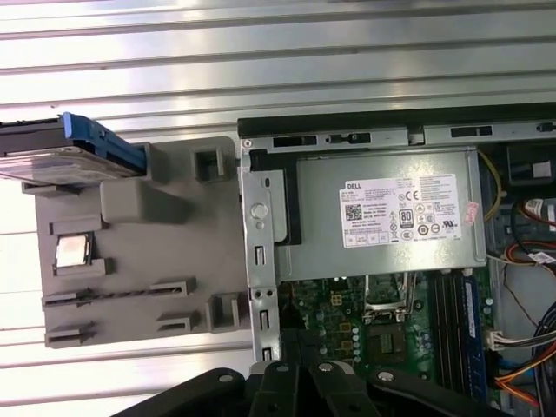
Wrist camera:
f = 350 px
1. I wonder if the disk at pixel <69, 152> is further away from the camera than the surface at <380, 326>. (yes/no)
No.
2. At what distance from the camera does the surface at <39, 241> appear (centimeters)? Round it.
36 centimeters.
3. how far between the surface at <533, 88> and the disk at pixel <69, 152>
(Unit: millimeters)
472 millimeters.
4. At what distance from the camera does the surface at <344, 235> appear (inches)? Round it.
9 inches.
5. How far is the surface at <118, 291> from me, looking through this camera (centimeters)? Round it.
36 centimeters.
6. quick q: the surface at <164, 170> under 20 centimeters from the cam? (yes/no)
No.
